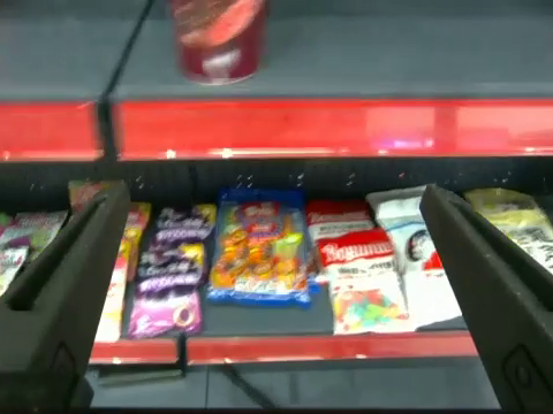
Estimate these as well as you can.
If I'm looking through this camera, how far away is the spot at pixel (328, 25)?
35.9 centimeters

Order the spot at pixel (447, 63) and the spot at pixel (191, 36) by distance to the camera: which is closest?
the spot at pixel (191, 36)

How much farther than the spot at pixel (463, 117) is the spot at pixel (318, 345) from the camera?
31.3 centimeters

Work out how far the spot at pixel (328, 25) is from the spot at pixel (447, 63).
11.3 centimeters

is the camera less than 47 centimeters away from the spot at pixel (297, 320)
no

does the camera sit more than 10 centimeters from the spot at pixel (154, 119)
yes

